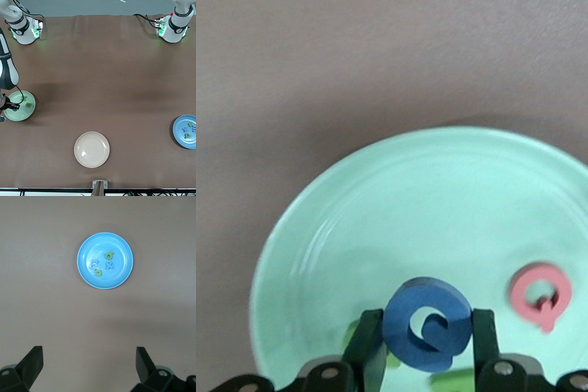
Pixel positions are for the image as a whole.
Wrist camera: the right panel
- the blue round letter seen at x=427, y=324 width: 3.0 centimetres
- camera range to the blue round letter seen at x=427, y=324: 15.1 centimetres
